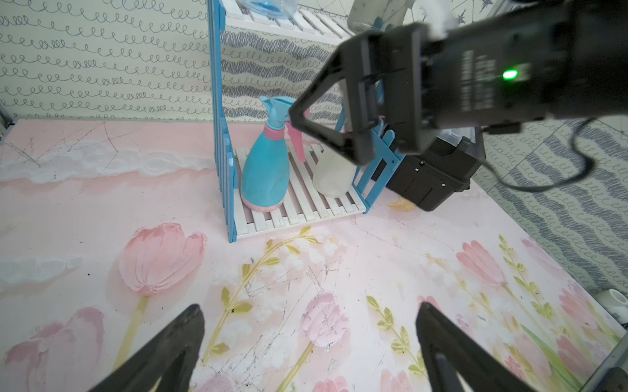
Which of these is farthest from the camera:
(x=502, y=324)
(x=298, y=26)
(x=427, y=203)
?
(x=427, y=203)

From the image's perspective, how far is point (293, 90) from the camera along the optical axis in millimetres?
615

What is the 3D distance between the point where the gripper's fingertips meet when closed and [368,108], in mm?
104

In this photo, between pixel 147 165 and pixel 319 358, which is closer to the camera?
pixel 319 358

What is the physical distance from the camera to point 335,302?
0.350 m

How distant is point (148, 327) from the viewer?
0.273 metres

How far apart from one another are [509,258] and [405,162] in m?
0.332

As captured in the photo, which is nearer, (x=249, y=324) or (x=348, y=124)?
(x=348, y=124)

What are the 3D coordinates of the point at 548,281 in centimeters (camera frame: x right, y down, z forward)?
(54.9, 19.5, 50.5)

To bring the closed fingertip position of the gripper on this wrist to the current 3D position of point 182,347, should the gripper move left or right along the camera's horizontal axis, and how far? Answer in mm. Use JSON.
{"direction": "left", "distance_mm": 47}

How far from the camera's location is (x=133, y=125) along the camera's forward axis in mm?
484

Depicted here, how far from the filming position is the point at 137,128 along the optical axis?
1.582 feet

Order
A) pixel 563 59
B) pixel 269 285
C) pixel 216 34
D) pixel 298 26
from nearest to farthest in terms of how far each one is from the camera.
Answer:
pixel 563 59
pixel 216 34
pixel 298 26
pixel 269 285

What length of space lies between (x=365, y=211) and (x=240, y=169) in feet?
0.926

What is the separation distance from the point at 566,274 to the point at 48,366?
3.132ft

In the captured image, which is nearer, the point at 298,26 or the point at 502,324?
the point at 298,26

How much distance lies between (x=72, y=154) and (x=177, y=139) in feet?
0.561

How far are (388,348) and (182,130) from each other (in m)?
0.574

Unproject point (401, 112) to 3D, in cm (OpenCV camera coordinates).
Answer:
(5.2, -4.2, 12.6)

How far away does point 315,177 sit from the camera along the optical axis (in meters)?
0.464

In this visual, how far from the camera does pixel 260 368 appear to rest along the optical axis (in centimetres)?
27.4

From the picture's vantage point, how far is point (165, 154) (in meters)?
0.455

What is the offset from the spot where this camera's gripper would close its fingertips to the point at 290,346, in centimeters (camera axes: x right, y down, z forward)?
(-2.7, 14.6, 20.3)

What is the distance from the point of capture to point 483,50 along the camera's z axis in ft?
0.372

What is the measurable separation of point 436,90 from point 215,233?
14.13 inches

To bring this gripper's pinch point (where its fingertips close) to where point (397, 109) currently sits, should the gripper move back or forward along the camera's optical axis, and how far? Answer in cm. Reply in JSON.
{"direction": "forward", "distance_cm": 3.2}

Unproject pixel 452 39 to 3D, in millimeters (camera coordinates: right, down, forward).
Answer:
(81, -81, 125)
